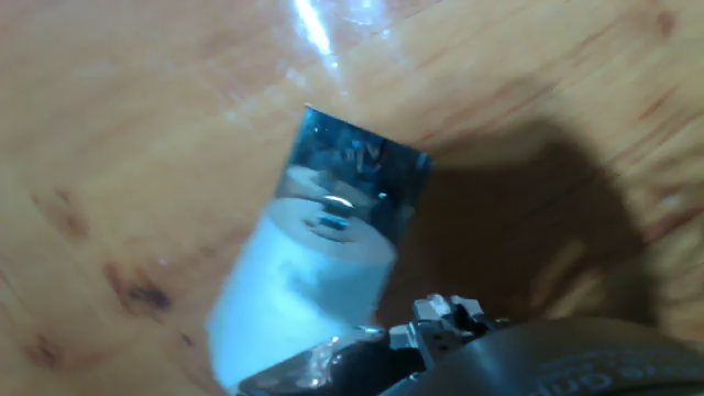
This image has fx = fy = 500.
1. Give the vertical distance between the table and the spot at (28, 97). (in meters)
0.000 metres
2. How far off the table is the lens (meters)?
0.360 metres
